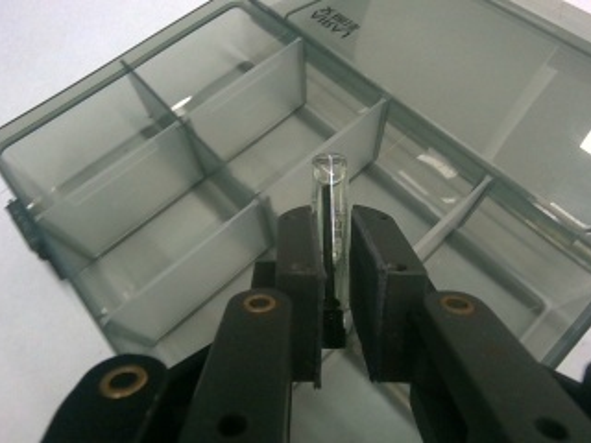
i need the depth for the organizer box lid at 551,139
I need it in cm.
19.3 cm
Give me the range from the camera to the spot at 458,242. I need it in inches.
6.7 in
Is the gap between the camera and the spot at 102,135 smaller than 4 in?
no
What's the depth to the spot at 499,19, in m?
0.229 m
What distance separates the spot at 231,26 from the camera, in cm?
20.9 cm
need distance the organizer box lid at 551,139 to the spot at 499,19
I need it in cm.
8.4 cm
